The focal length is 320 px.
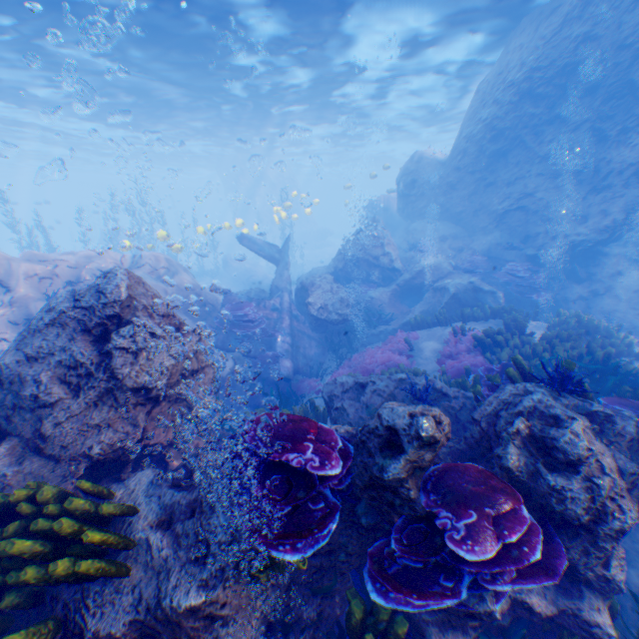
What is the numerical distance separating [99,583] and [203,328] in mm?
10498

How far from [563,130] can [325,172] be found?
2197 inches

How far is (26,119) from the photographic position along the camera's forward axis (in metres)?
24.4

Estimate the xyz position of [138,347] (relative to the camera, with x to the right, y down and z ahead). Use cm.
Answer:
(-228, 36, 402)

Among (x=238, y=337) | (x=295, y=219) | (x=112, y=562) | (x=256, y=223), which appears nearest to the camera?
(x=112, y=562)

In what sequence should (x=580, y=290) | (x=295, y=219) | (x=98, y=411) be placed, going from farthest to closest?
(x=295, y=219), (x=580, y=290), (x=98, y=411)

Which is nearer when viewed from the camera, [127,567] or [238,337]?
[127,567]

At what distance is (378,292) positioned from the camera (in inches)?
587

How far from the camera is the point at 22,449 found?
11.8ft

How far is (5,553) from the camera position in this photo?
2611 mm

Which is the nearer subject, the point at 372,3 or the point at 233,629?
the point at 233,629

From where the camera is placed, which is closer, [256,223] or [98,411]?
[98,411]

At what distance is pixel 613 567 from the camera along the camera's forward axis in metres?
3.22

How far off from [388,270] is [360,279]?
153cm

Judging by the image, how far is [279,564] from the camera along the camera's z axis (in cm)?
290

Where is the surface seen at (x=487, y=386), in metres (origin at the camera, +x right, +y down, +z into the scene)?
(2.77, 1.11, 5.25)

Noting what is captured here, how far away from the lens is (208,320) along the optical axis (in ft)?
42.3

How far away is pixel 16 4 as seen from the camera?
1134 cm

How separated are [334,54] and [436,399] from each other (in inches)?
689

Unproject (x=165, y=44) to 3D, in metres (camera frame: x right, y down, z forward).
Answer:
(-6.89, -12.29, 14.27)

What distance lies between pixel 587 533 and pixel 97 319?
591 centimetres

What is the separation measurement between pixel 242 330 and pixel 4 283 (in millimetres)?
6892

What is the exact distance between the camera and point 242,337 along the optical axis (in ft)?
38.5
